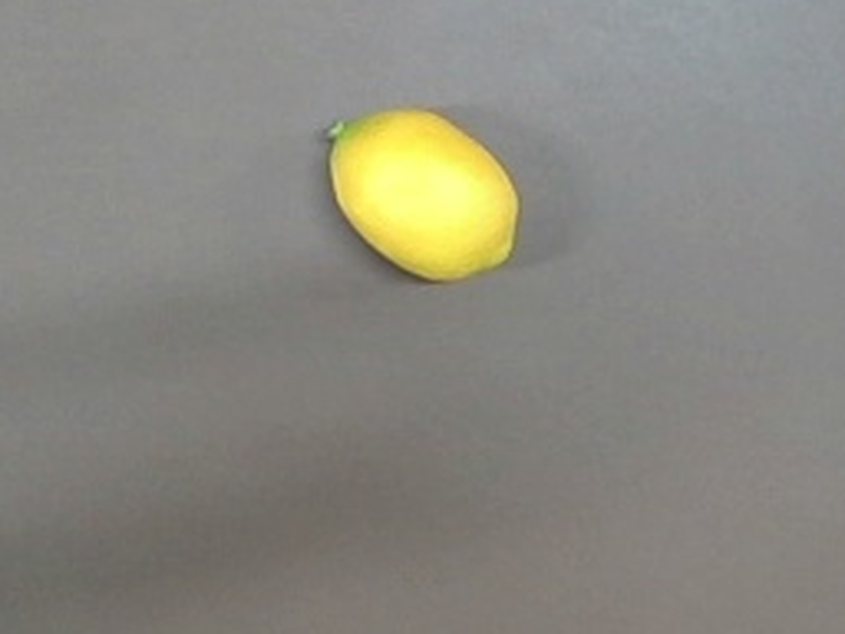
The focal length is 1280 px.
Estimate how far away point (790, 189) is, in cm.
58.1
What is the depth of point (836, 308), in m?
0.590
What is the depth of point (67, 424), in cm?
60.3
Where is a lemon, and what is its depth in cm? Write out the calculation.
Location: (427, 193)
Edge pixels: (335, 194), (516, 194)
Span in pixels = 516 - 335 = 181 px
Physical span ≈ 7.8 cm
Depth = focal length × physical span / span in pixels = 1280 × 7.8 / 181 = 55.2 cm
